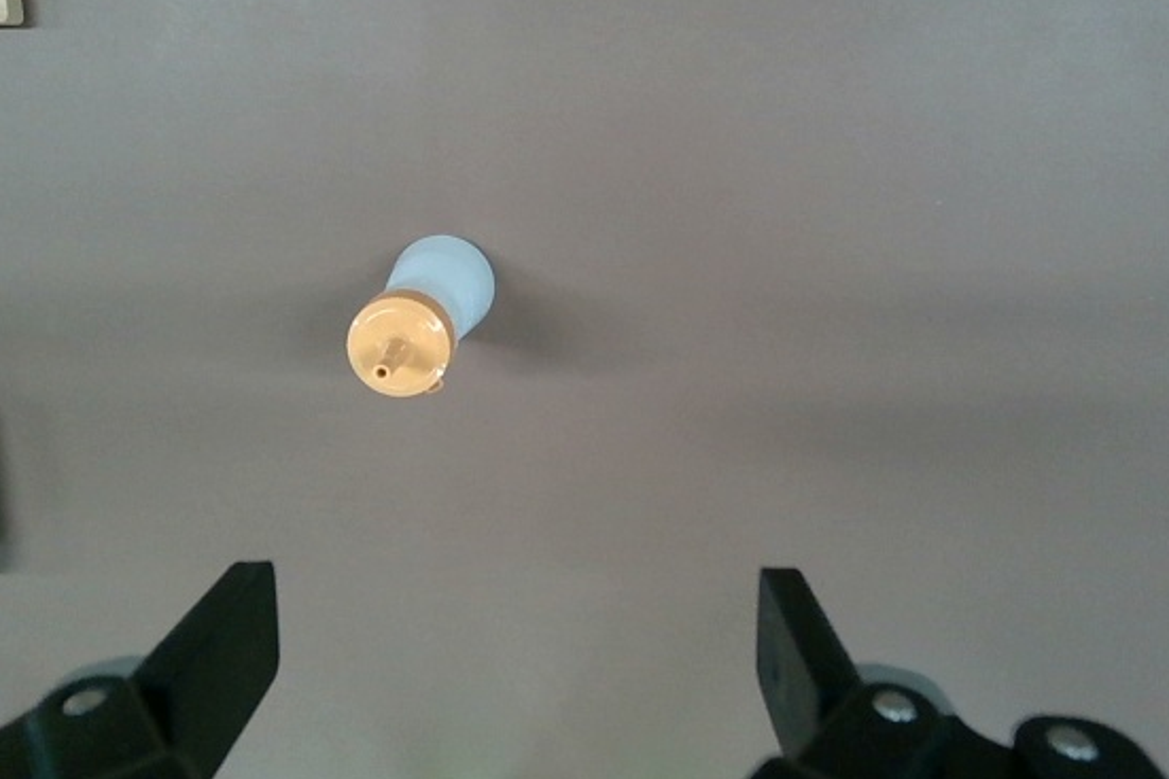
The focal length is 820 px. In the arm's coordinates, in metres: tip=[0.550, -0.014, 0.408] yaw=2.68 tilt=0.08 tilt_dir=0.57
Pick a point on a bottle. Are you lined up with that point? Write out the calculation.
Bottle: pixel (414, 330)
Going straight down, the gripper lands at: (580, 264)
Error right in the picture ~ -0.079 m
Error up in the picture ~ -0.008 m
Picture right, in the arm's axes = (cos(yaw), sin(yaw)) = (cos(2.68), sin(2.68)) = (-0.895, 0.445)
Picture up, in the arm's axes = (-sin(yaw), cos(yaw)) = (-0.445, -0.895)
Move = error right * picture right + error up * picture up = -0.079 * (-0.895, 0.445) + (-0.008) * (-0.445, -0.895) = (0.074, -0.028) m
Goal = tip + move = (0.550, -0.014) + (0.074, -0.028) = (0.624, -0.042) m
Length of the move = sqrt(0.074**2 + (-0.028)**2) = 0.079 m
Lined up (within 0.02 m)? 0.079 >= 0.02, so no
